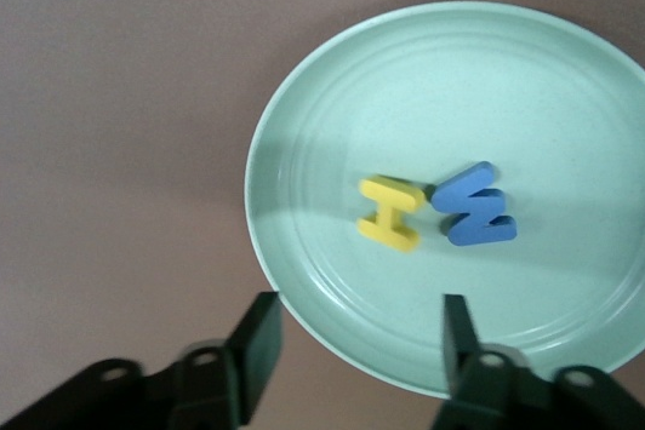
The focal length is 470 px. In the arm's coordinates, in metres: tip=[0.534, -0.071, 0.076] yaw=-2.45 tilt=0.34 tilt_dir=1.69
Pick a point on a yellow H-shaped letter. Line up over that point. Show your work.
Yellow H-shaped letter: pixel (393, 196)
Where the gripper would land: (395, 230)
Error right in the image ≈ -0.001 m
Error up in the image ≈ 0.018 m
Image right, in the arm's axes = (cos(yaw), sin(yaw)) = (cos(-2.45), sin(-2.45)) = (-0.770, -0.638)
Image up, in the arm's axes = (-sin(yaw), cos(yaw)) = (0.638, -0.770)
Move = error right × image right + error up × image up = -0.001 × (-0.770, -0.638) + 0.018 × (0.638, -0.770) = (0.012, -0.013) m
New position = tip + move = (0.534, -0.071) + (0.012, -0.013) = (0.546, -0.084) m
Distance to move = √(0.012² + (-0.013)²) = 0.018 m
Lined up before moving (within 0.02 m)? 0.018 < 0.02, so yes
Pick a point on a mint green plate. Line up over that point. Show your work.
Mint green plate: pixel (420, 93)
Where the gripper would land: (395, 230)
Error right in the image ≈ 0.011 m
Error up in the image ≈ 0.066 m
Image right, in the arm's axes = (cos(yaw), sin(yaw)) = (cos(-2.45), sin(-2.45)) = (-0.770, -0.638)
Image up, in the arm's axes = (-sin(yaw), cos(yaw)) = (0.638, -0.770)
Move = error right × image right + error up × image up = 0.011 × (-0.770, -0.638) + 0.066 × (0.638, -0.770) = (0.034, -0.058) m
New position = tip + move = (0.534, -0.071) + (0.034, -0.058) = (0.568, -0.129) m
Distance to move = √(0.034² + (-0.058)²) = 0.067 m
Lined up before moving (within 0.02 m)? 0.067 ≥ 0.02, so no
